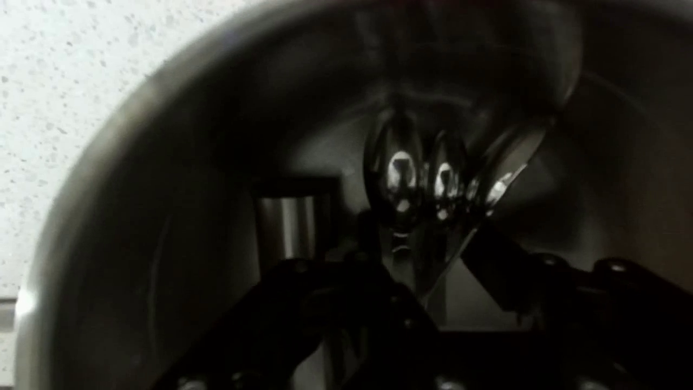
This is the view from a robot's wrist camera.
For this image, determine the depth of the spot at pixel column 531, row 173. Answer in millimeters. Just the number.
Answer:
169
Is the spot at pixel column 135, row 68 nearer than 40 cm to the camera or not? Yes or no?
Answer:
yes
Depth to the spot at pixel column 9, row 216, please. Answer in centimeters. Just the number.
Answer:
18.5
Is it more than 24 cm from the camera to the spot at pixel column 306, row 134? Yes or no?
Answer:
no
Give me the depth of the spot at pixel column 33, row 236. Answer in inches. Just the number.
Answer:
7.3
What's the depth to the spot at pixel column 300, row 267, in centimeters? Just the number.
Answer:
11.7
